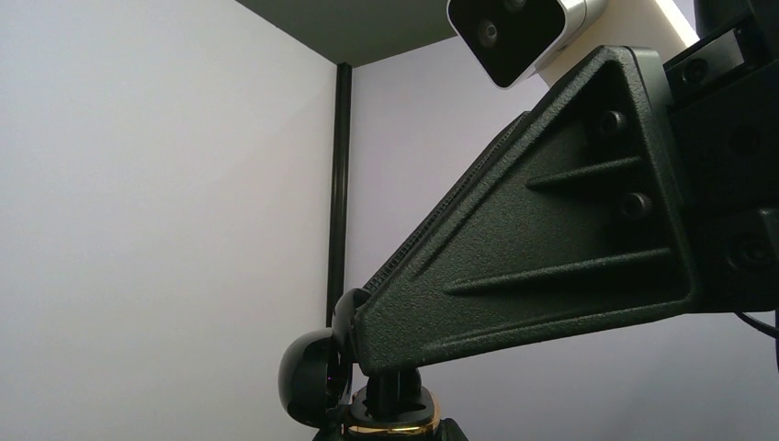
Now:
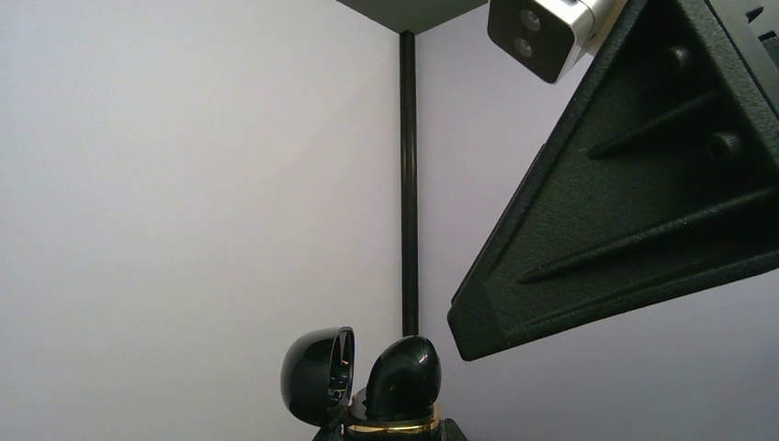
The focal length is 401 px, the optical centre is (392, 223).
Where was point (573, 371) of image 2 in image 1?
[488, 396]
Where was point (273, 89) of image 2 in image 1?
[203, 106]
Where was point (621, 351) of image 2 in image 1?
[530, 376]
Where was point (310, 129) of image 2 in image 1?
[241, 149]
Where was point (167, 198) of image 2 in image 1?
[72, 213]
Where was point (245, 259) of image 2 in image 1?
[159, 282]
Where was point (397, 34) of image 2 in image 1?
[335, 65]
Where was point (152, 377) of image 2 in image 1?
[33, 415]
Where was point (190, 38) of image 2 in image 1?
[114, 45]
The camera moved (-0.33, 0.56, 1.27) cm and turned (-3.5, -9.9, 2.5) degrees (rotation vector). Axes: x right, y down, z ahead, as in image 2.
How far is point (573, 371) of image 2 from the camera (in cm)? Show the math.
Same point in image 1: (488, 396)
Lens distortion: small
Without the rotation = (488, 396) rotated by (3.5, 9.9, -2.5) degrees = (569, 371)
Parallax in x = 569 - 573 = -4 px, too small to triangulate
Depth: about 69.8 cm
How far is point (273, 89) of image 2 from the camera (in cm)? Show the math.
Same point in image 1: (203, 106)
Lens distortion: small
Without the rotation = (203, 106) rotated by (3.5, 9.9, -2.5) degrees = (274, 94)
Parallax in y = 94 - 89 = 5 px, too small to triangulate
Depth: about 72.9 cm
